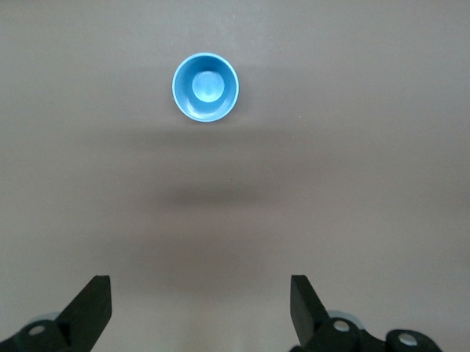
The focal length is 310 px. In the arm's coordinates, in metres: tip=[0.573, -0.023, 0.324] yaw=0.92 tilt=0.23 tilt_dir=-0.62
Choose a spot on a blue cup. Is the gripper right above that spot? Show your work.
Blue cup: at (205, 80)
Going straight down, the gripper lands at: (212, 140)
Gap right in the image ≈ -0.007 m
Gap up in the image ≈ 0.093 m
Image right, in the arm's axes = (cos(yaw), sin(yaw)) = (cos(0.92), sin(0.92)) = (0.606, 0.796)
Image up, in the arm's axes = (-sin(yaw), cos(yaw)) = (-0.796, 0.606)
Move = gap right * image right + gap up * image up = -0.007 * (0.606, 0.796) + 0.093 * (-0.796, 0.606) = (-0.078, 0.051) m
Goal = tip + move = (0.573, -0.023) + (-0.078, 0.051) = (0.495, 0.028) m
Distance to move = sqrt((-0.078)^2 + 0.051^2) = 0.093 m
Lined up (within 0.02 m)? 0.093 >= 0.02, so no
